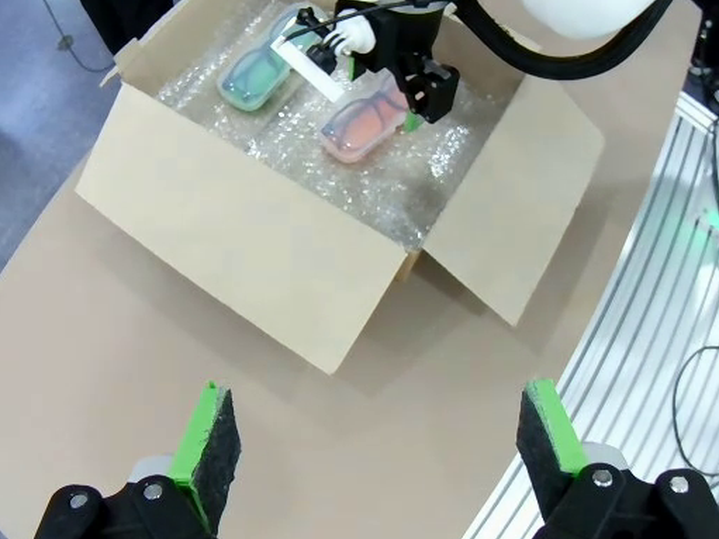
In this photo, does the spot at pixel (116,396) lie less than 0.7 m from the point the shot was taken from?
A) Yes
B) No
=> A) Yes
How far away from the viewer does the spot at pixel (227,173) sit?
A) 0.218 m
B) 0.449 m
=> B) 0.449 m
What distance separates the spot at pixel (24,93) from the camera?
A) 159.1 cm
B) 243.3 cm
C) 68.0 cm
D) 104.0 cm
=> A) 159.1 cm
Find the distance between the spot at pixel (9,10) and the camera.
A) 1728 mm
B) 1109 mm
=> A) 1728 mm
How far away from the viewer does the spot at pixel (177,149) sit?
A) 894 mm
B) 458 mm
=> B) 458 mm
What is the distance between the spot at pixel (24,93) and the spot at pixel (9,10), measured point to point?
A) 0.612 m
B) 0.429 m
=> A) 0.612 m
